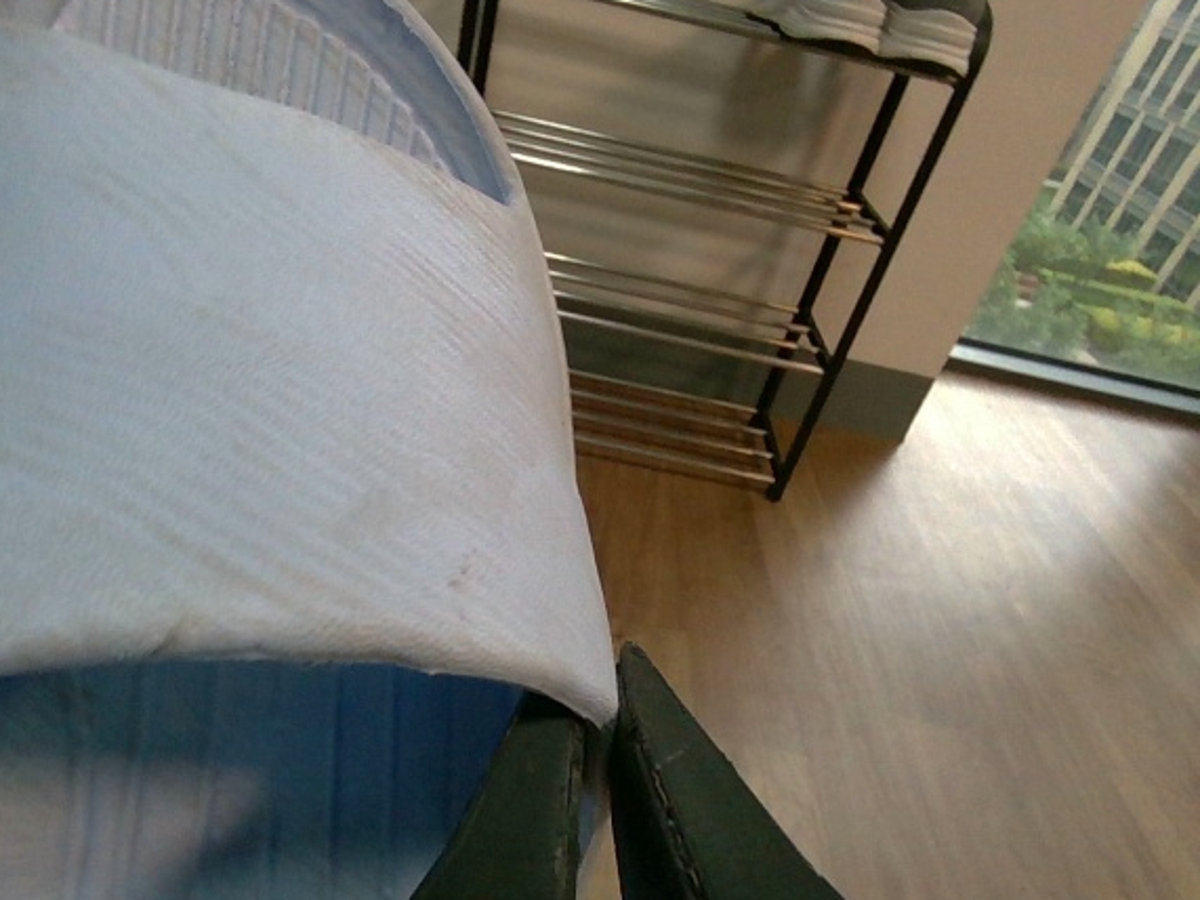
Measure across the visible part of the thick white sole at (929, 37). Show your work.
Physical span ~ 7.5 cm
Opposite edges: (885, 27), (971, 47)
Span in the image = sqrt((971 - 885)**2 + (47 - 27)**2) = 88 px
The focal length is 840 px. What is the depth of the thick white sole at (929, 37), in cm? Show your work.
Distance = focal length * physical span / span in the image = 840 * 7.5 / 88 = 71.6 cm
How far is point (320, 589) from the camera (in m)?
0.068
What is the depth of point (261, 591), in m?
0.066
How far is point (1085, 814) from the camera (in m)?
0.747
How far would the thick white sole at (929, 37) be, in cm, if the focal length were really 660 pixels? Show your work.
Distance = focal length * physical span / span in the image = 660 * 7.5 / 88 = 56.2 cm
